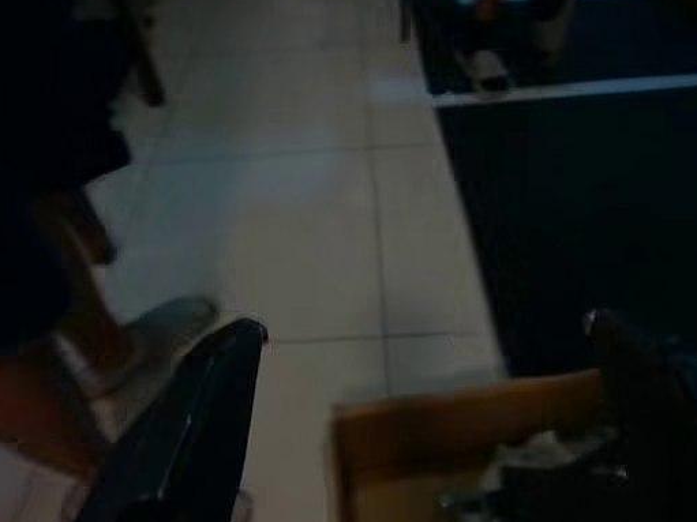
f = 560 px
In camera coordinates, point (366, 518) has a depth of seven hundred seventy-six millimetres.
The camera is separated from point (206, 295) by one thousand eighty millimetres.
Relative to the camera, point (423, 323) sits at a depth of one thousand millimetres.
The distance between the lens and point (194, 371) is eighty-seven millimetres.
